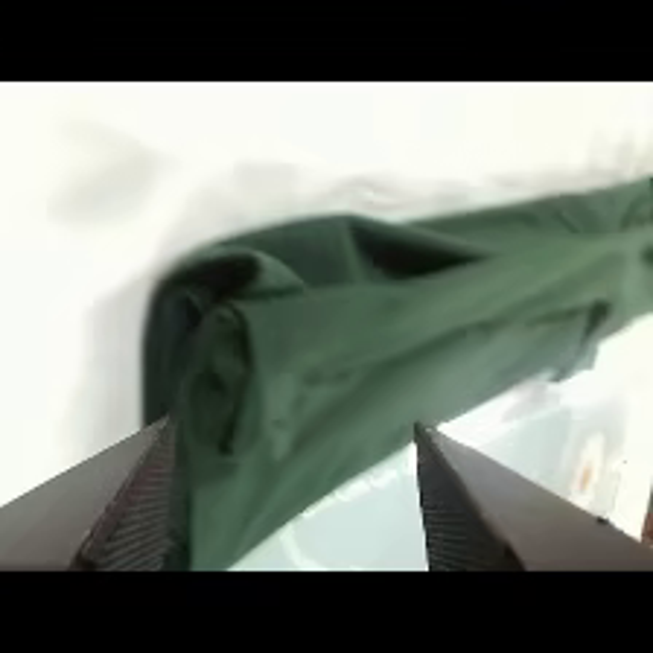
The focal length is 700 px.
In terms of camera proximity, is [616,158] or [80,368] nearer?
[80,368]

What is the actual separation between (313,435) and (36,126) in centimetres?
17.9

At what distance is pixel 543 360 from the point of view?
1.713ft

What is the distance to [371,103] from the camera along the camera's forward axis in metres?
0.320

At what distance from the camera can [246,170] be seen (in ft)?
0.889

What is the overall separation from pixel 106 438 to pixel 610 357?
2.080 feet

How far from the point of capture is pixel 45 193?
21.0 centimetres

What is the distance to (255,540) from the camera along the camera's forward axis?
0.316 meters

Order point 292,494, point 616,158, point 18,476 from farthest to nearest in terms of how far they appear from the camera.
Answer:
1. point 616,158
2. point 292,494
3. point 18,476

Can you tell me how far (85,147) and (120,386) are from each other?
0.274 ft

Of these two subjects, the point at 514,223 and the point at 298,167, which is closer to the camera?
the point at 298,167

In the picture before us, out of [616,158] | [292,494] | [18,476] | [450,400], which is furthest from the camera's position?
[616,158]

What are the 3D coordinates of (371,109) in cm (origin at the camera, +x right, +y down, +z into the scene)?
(3.1, -10.5, 32.2)

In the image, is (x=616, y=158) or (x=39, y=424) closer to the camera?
(x=39, y=424)

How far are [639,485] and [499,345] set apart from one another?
0.702 m

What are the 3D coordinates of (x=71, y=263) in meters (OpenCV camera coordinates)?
(-0.074, -0.024, 0.223)

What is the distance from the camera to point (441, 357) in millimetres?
396

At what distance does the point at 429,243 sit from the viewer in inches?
13.67

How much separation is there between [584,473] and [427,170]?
1.709 feet

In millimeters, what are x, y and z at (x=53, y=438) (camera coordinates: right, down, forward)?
(-84, 34, 234)

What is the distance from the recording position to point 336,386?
324 mm

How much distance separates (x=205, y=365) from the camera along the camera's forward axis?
0.249m

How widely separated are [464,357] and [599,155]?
0.843ft
